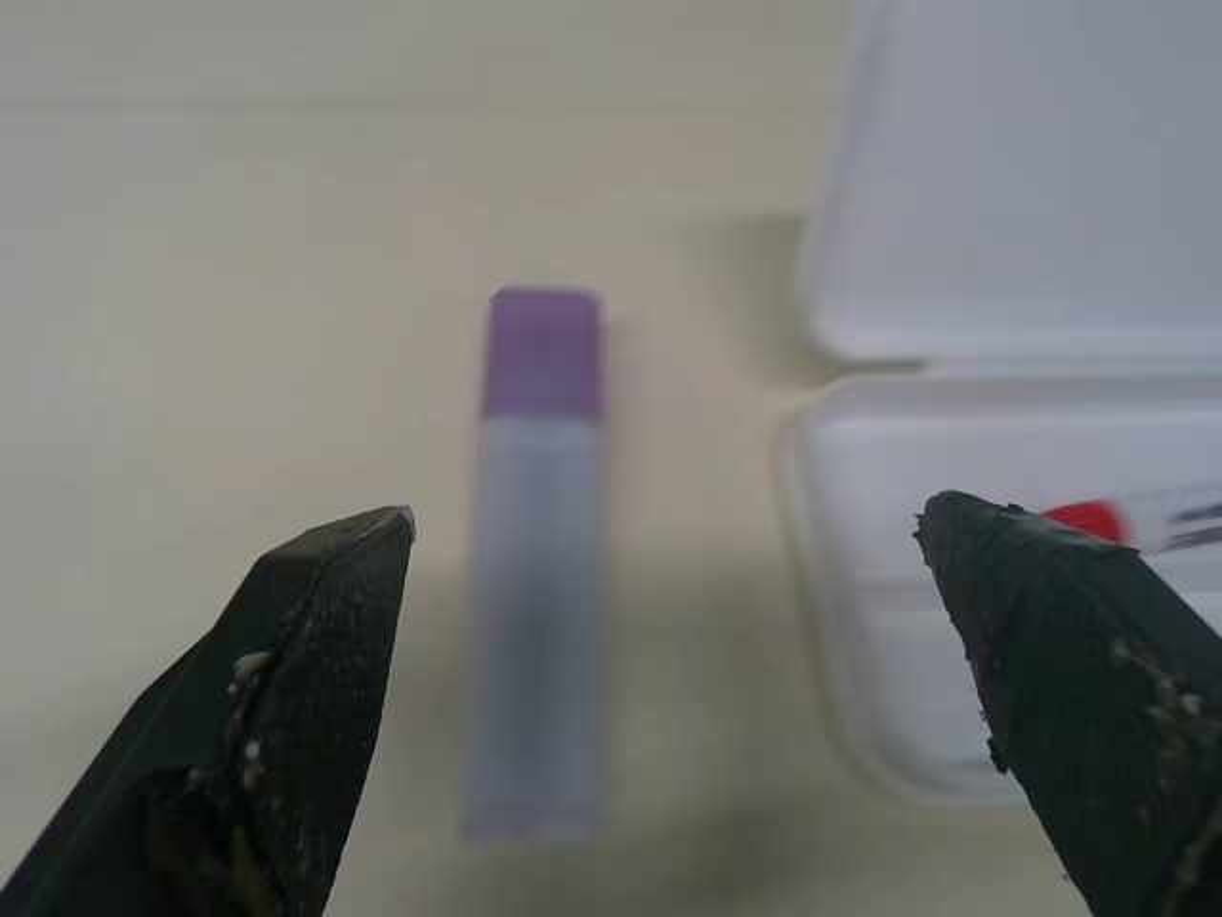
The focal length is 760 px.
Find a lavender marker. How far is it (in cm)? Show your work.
Position in the image: (537, 554)
Edge pixels: (532, 835), (546, 289)
Apparent span = sqrt((546 - 532)**2 + (835 - 289)**2) = 546 px
Real span ~ 12.1 cm
Depth = focal length * real span / apparent span = 760 * 12.1 / 546 = 16.8 cm
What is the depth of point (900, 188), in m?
0.160
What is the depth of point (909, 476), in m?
0.182
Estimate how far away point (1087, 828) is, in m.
0.069
